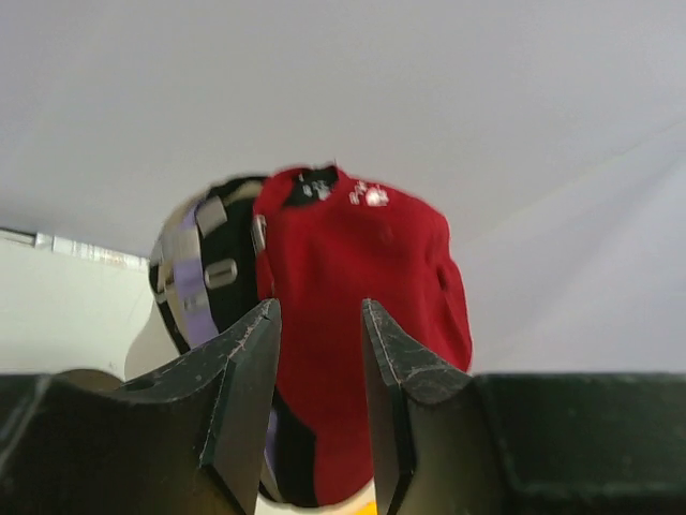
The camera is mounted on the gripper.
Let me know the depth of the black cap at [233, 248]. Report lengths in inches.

10 inches.

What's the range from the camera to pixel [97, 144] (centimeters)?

52 centimeters.

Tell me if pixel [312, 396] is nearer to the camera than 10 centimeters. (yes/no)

No.

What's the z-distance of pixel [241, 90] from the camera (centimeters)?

50 centimeters.

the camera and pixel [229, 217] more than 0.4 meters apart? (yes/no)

No.

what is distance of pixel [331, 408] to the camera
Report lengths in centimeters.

24 centimeters.

